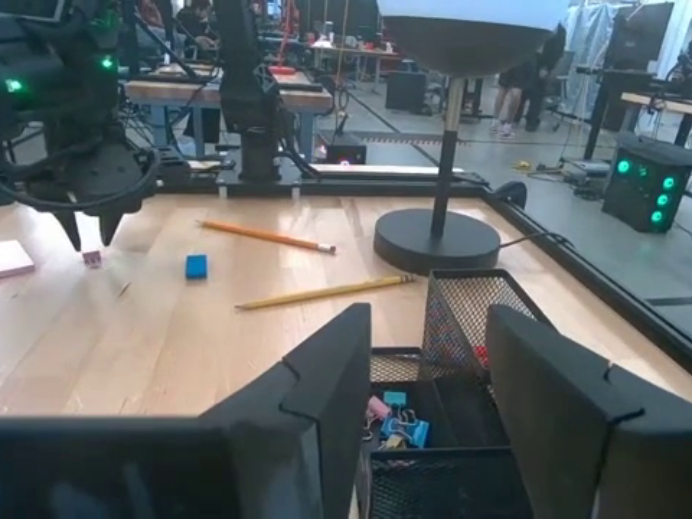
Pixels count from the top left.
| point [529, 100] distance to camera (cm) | 427 |
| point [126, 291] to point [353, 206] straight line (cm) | 34 |
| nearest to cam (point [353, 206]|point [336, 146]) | point [353, 206] |
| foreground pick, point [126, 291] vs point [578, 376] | point [578, 376] |
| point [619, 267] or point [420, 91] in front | point [619, 267] |
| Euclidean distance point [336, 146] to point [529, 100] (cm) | 264 |
